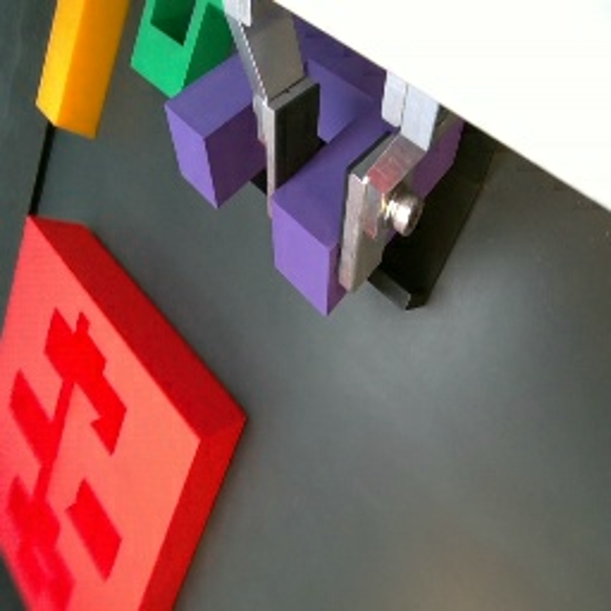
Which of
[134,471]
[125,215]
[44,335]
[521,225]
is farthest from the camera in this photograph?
[125,215]

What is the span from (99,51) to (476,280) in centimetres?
34.4

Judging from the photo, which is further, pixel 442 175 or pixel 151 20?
pixel 151 20

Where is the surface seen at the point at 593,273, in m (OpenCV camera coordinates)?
(0.144, -0.013, 0.180)

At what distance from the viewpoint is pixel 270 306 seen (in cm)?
26.9

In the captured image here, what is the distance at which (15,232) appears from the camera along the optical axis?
1.344 ft

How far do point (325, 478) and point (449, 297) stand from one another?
120 mm

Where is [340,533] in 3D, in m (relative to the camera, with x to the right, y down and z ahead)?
(0.028, 0.112, 0.246)

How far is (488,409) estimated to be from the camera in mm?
204

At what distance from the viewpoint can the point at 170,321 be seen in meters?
0.316

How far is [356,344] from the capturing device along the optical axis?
9.41 inches

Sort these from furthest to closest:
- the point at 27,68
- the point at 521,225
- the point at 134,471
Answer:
the point at 27,68 → the point at 134,471 → the point at 521,225

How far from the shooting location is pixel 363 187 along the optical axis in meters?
0.114

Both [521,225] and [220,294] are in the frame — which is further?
[220,294]

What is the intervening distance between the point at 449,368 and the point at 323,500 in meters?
0.107

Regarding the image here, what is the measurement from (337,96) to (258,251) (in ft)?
0.348

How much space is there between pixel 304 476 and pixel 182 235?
0.173m

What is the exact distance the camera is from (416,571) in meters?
0.223

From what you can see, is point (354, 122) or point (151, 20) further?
point (151, 20)

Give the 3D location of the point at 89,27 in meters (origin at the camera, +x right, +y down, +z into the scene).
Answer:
(-0.180, -0.181, 0.318)

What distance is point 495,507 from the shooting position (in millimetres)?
202

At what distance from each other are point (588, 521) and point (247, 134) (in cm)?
22.2

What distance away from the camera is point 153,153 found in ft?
1.060
